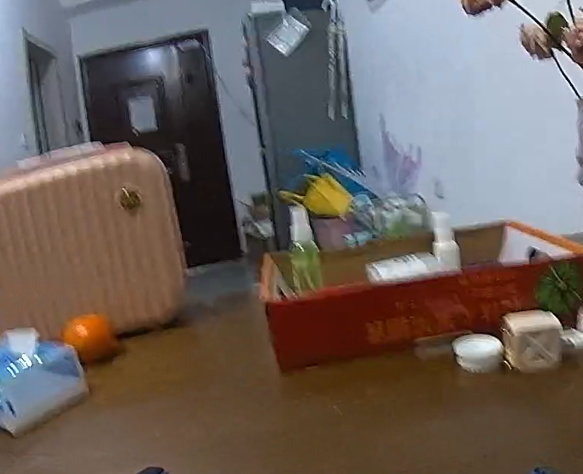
| closer one (the red box seen at <429, 312>, point <230, 33>) | the red box seen at <429, 312> |
| closest between point <273, 64> and point <432, 461> | point <432, 461> |
| more remote of point <444, 220> and point <260, 62> | point <260, 62> |
| est. distance the red box seen at <429, 312> to point <273, 64> | 2.99 metres |
| point <469, 131> observed depth | 1.83 metres |
| camera range to point <354, 146> | 3.38 metres |
